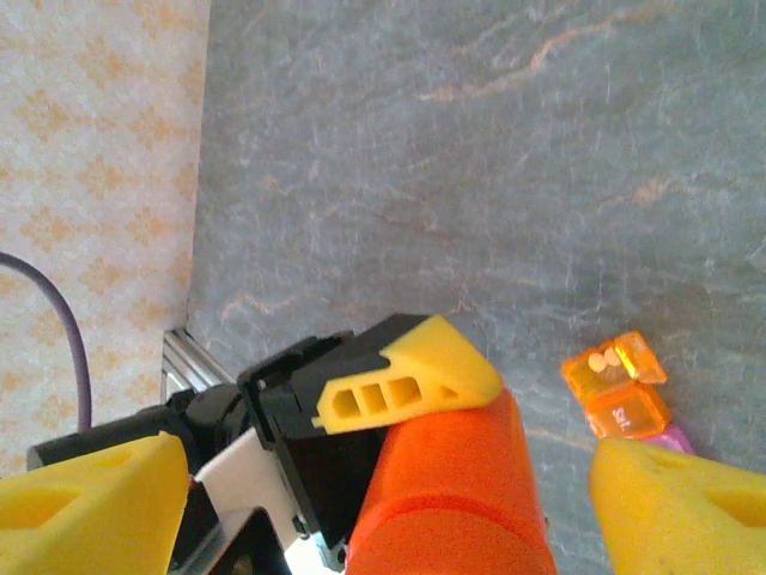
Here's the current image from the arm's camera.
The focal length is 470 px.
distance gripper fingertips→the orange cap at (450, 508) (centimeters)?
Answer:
Approximately 2.6 cm.
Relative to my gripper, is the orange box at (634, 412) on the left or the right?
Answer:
From what I can see, right.
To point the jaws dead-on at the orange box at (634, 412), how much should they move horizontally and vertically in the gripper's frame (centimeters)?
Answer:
Move 14.3 cm to the right and 11.2 cm down.
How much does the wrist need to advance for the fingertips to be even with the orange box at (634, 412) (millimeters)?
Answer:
Approximately 141 mm.
